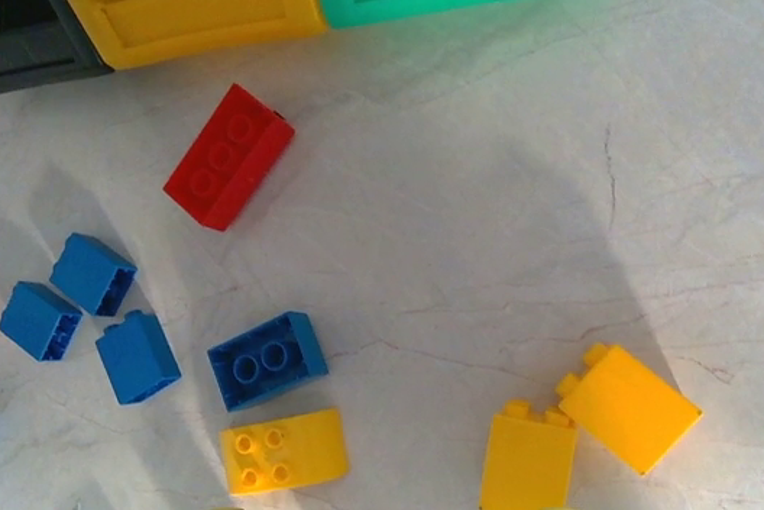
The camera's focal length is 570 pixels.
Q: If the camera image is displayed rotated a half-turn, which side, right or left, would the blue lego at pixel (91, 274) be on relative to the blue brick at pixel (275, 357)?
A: right
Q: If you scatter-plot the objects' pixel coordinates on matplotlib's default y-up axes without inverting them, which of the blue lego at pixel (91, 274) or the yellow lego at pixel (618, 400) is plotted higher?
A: the yellow lego
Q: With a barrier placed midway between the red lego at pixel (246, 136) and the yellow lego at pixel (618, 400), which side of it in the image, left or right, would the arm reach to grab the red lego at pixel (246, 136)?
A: left
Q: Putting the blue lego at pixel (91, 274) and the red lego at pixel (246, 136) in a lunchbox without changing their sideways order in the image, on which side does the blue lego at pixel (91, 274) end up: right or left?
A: left
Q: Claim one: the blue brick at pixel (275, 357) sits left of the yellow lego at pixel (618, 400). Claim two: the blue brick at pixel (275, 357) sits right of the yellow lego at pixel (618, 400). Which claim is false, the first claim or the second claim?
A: the second claim
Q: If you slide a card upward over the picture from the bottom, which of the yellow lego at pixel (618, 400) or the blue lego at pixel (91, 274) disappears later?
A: the blue lego
